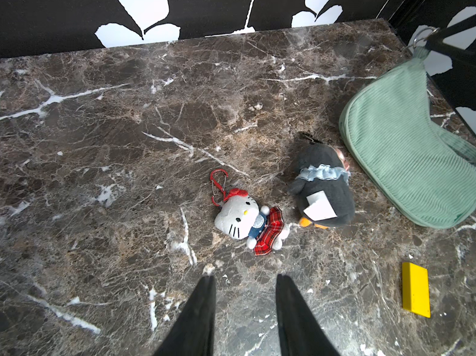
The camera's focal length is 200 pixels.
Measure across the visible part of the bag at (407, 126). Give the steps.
True size ≈ 27.6 cm
Edges: (373, 81), (472, 211)
Size in the image = sqrt((472 - 373)^2 + (211 - 81)^2) = 163 px
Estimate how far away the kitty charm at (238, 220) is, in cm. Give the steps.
True size ≈ 5.2 cm
Edges: (228, 235), (253, 199)
Size in the image = sqrt((253 - 228)^2 + (235 - 199)^2) = 44 px
Depth = focal length * true size / size in the image = 200 * 5.2 / 44 = 23.6 cm
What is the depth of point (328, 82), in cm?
42.6
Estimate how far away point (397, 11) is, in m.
0.57
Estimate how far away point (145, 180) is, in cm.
28.3
